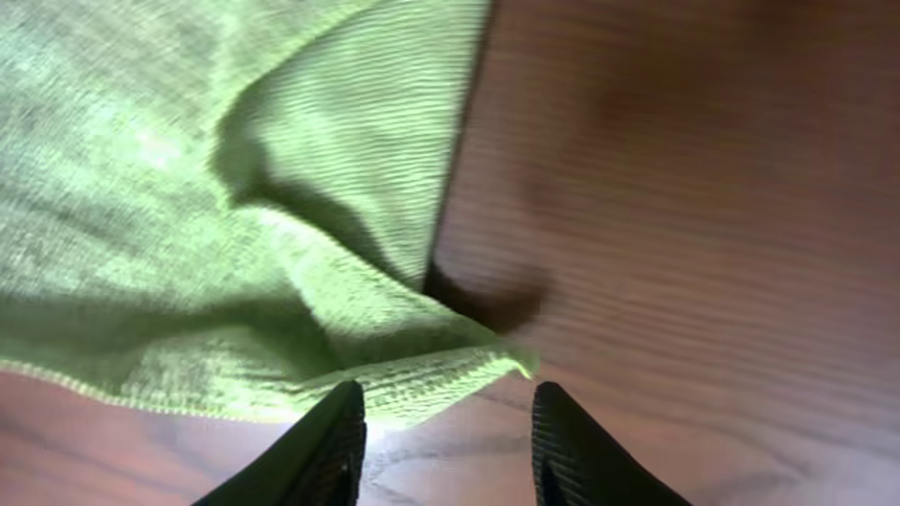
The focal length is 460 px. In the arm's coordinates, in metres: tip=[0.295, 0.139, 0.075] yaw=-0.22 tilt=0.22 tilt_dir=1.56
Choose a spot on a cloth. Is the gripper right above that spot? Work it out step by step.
Cloth: at (229, 128)
Where the gripper would land: (457, 293)
Error right in the image ≈ -0.084 m
Error up in the image ≈ 0.062 m
Image right, in the arm's axes = (cos(yaw), sin(yaw)) = (cos(-0.22), sin(-0.22)) = (0.976, -0.218)
Image up, in the arm's axes = (-sin(yaw), cos(yaw)) = (0.218, 0.976)
Move = error right * image right + error up * image up = -0.084 * (0.976, -0.218) + 0.062 * (0.218, 0.976) = (-0.068, 0.079) m
Target = tip + move = (0.295, 0.139) + (-0.068, 0.079) = (0.227, 0.218) m
Distance to move = sqrt((-0.068)^2 + 0.079^2) = 0.104 m
Lined up (within 0.02 m)? 0.104 >= 0.02, so no
